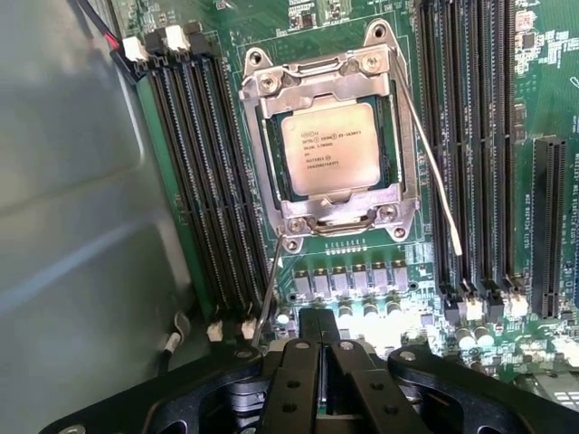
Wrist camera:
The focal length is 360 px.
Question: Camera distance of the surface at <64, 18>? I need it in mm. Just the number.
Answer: 140

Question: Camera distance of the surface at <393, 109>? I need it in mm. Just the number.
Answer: 159

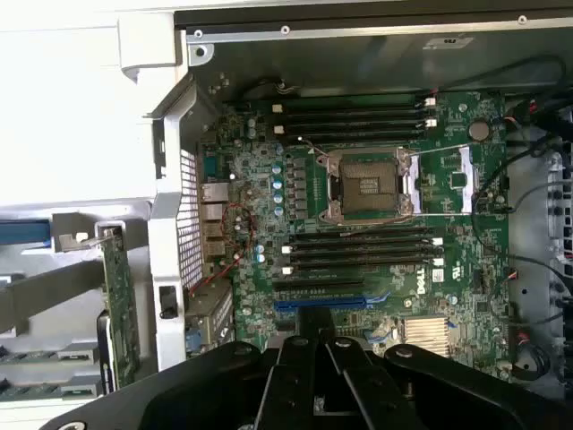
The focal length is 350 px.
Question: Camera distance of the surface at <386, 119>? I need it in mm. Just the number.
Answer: 356

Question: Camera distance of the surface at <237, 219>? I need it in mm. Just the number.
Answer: 353

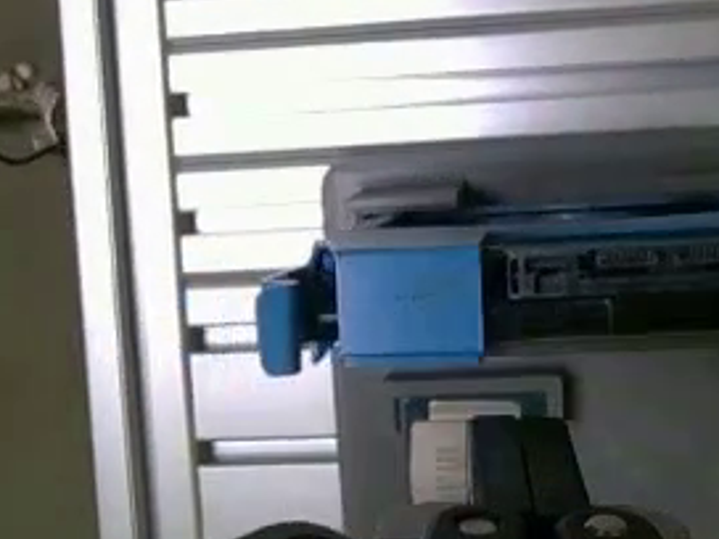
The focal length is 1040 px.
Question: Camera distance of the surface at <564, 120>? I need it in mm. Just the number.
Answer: 328

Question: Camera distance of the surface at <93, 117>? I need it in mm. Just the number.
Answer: 350

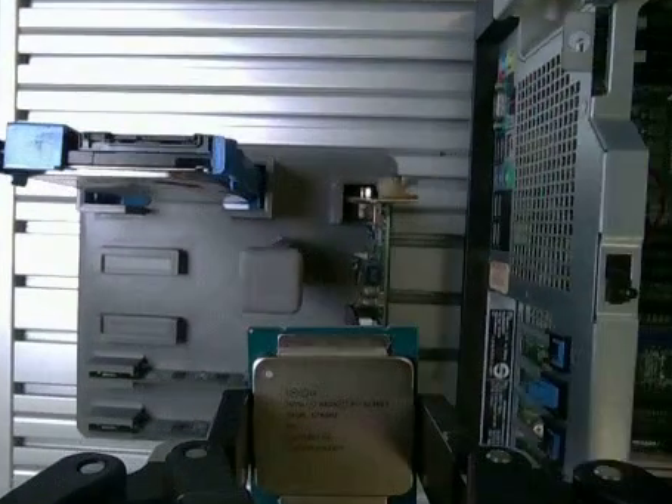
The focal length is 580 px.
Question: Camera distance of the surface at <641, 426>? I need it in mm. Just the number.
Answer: 395

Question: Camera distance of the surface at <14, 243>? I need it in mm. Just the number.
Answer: 395

